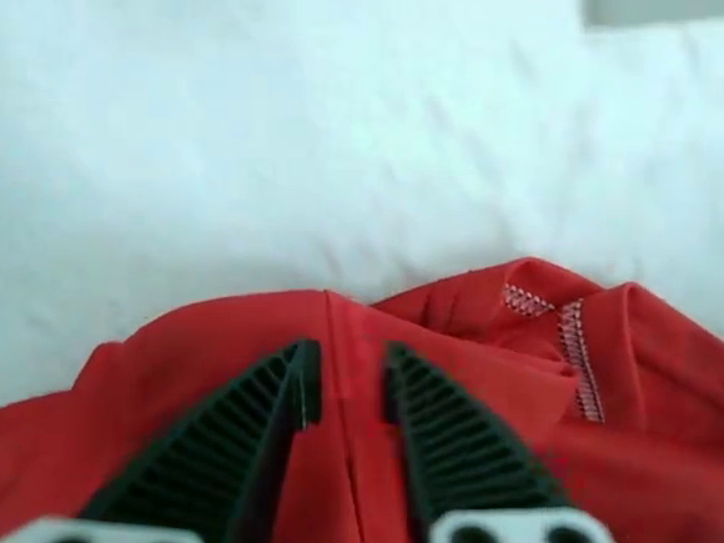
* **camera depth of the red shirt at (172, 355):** 143 millimeters
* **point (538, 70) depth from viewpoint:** 141 millimeters
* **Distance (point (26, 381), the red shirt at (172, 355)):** 62 millimeters
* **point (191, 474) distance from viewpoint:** 89 millimeters
